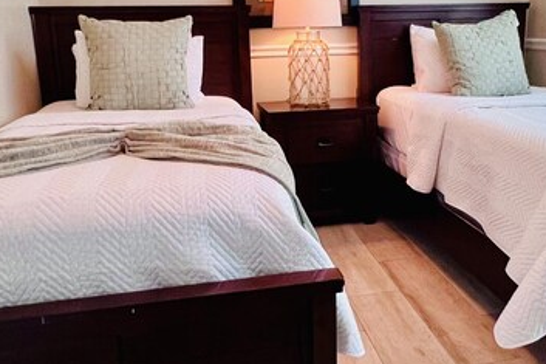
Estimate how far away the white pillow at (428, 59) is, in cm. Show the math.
Edge pixels: (427, 27), (434, 93)
Actual span ≈ 37.8 cm
Span in the image = √((434 − 427)² + (93 − 27)²) = 66 px
Focal length ≈ 540 px
Distance from the camera = focal length × actual span ÷ span in the image = 540 × 37.8 ÷ 66 = 309.3 cm
